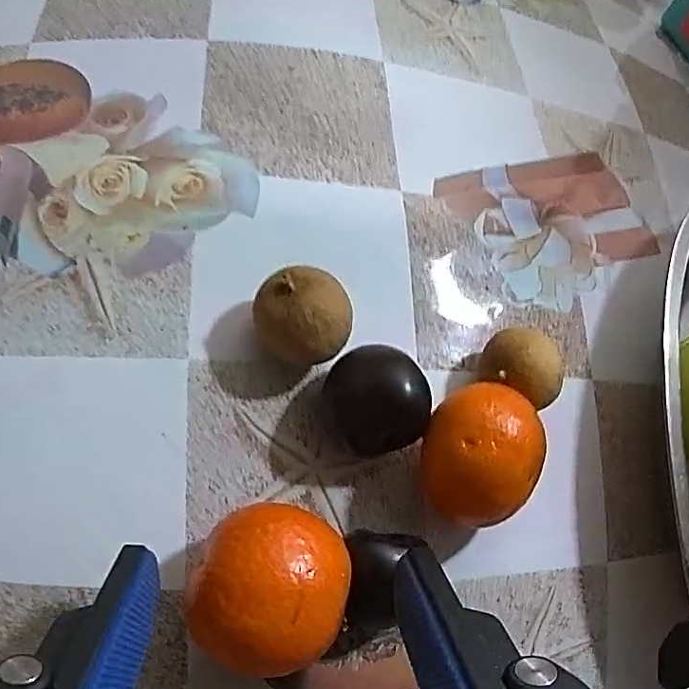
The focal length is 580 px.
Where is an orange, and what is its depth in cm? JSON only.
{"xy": [263, 605], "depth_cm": 11.0}
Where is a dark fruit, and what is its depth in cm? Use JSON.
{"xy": [380, 402], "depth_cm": 13.9}
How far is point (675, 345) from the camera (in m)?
0.147
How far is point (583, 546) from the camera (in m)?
0.162
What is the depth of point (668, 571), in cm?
16.5
